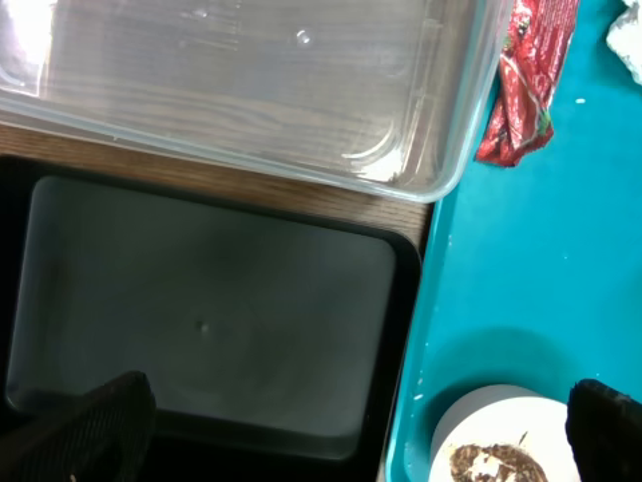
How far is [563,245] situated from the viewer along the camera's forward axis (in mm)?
296

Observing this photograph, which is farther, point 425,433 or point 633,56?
point 425,433

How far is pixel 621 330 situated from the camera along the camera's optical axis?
0.983ft

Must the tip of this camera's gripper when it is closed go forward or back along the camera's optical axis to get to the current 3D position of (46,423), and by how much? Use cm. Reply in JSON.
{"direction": "back", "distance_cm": 2.3}

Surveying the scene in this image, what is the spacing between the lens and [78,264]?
313 mm

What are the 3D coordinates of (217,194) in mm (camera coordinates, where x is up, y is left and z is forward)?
(31, 70, 304)

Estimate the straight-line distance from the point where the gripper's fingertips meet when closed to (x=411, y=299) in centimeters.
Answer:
20.7

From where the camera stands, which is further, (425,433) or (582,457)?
(425,433)

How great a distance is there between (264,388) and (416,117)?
0.721 feet

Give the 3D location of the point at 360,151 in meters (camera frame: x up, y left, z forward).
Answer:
(0.061, -0.028, 0.296)

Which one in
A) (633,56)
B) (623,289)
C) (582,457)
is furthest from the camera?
(623,289)

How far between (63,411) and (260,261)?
0.23 meters

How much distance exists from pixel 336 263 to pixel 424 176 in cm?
8.6

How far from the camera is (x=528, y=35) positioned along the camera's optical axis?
0.863ft

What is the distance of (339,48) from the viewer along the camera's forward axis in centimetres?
28.9

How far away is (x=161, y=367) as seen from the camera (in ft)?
1.05

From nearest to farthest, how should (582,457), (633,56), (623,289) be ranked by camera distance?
(582,457) → (633,56) → (623,289)

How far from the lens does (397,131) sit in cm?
29.3

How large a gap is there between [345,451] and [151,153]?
0.25 meters

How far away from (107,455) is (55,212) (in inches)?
10.68

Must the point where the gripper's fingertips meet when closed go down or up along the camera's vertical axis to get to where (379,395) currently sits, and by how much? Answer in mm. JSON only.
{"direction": "down", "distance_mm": 78}

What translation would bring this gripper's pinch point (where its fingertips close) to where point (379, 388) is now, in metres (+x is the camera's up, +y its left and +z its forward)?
(-0.073, -0.034, 0.216)

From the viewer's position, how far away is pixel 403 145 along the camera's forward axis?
11.59 inches

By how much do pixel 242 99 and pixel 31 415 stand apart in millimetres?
267

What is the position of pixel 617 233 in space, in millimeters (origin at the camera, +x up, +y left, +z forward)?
(5, -214, 293)

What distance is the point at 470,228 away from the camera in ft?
0.97
